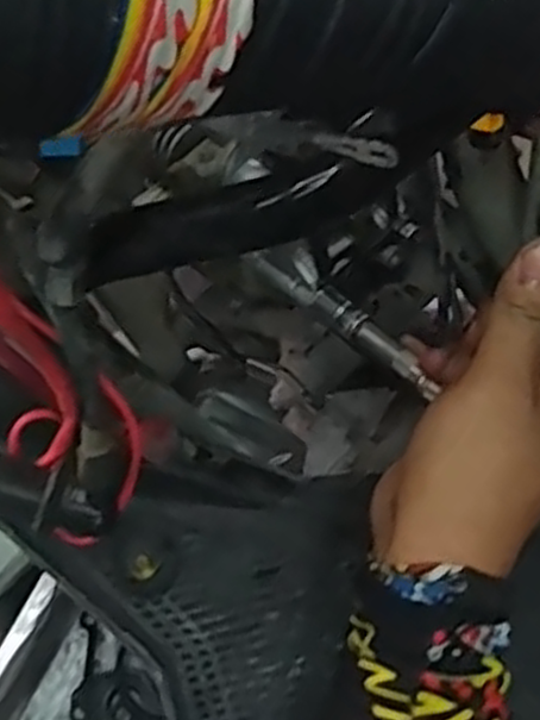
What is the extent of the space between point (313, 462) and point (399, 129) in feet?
0.788

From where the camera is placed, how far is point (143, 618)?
1.444 feet

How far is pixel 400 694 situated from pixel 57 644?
0.434 metres

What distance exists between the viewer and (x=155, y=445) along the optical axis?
1.332 ft

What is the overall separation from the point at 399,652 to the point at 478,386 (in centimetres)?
10.0

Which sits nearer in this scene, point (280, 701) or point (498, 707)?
point (498, 707)

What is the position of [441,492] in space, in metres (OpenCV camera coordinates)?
(0.064, 0.047, 0.336)

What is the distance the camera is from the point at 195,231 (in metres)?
0.315

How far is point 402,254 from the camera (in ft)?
1.834

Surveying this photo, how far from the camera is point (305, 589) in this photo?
17.85 inches

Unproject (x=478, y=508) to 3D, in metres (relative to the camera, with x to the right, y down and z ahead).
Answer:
(0.076, 0.053, 0.333)

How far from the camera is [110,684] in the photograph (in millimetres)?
700

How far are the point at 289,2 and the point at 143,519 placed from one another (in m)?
0.317

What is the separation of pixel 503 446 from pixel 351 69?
0.168 m

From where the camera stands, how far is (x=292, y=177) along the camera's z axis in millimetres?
301

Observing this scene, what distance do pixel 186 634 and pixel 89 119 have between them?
309 millimetres

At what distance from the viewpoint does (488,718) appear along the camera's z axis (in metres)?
0.333

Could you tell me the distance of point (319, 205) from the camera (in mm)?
312

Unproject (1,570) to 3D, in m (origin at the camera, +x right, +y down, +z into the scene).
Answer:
(-0.212, 0.162, 0.736)
